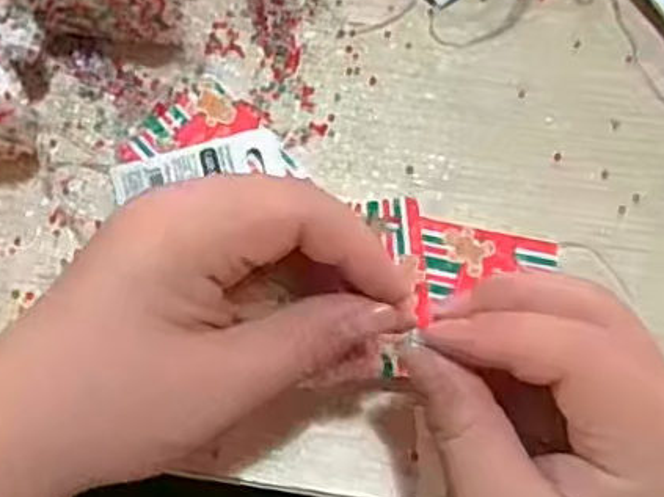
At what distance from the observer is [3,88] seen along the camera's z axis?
0.867 ft

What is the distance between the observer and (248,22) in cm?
32.7

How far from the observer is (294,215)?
219mm

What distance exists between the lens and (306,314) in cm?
23.2

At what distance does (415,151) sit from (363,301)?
102mm

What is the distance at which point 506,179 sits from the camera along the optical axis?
0.322 metres

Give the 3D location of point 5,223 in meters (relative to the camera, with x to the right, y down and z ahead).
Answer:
(-0.113, -0.009, 0.297)

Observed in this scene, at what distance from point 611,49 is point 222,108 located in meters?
0.152

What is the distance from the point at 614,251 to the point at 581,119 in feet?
0.168

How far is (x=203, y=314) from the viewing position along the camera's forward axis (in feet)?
0.729

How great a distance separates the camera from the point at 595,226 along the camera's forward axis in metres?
0.319

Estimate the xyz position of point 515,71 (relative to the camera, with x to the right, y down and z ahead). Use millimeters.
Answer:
(69, -68, 334)

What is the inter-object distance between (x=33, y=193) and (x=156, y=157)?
1.75 inches

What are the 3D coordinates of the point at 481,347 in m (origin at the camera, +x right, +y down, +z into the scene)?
(0.038, 0.025, 0.235)

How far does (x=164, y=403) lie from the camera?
22.1cm

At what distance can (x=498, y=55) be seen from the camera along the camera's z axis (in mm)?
335

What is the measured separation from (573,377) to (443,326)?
35mm
